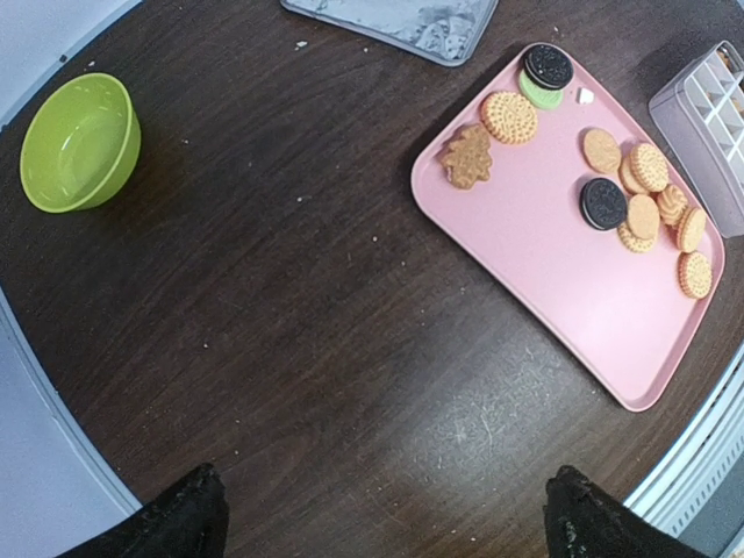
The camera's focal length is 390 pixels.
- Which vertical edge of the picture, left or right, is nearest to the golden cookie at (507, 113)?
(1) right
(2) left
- 1
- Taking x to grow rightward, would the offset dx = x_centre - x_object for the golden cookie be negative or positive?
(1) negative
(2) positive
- 1
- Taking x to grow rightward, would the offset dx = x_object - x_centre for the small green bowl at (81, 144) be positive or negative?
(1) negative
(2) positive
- 1
